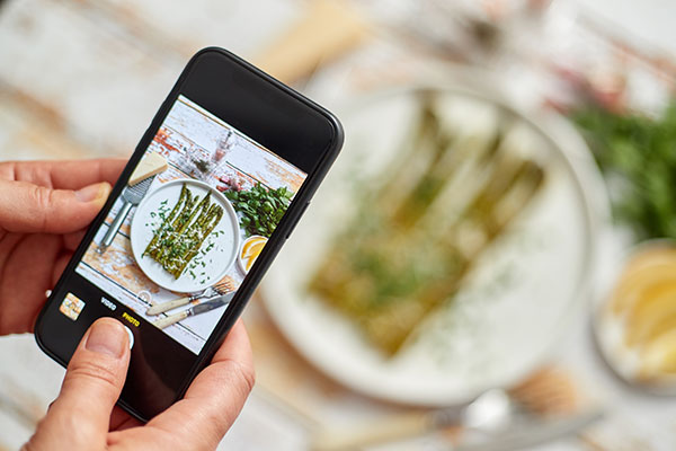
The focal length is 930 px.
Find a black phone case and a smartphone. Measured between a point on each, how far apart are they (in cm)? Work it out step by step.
Black phone case: pixel (268, 247), depth: about 37.8 cm
Smartphone: pixel (194, 223), depth: about 38.4 cm
Gap in the image plane: about 3.3 cm
Depth gap = 38.4 - 37.8 = 0.6 cm
Straight-line distance = sqrt(gap in the image plane^2 + depth gap^2) = sqrt(3.3^2 + 0.6^2) = 3.4 cm
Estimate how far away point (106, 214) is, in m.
0.40
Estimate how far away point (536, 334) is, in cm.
56.5
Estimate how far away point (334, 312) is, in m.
0.57
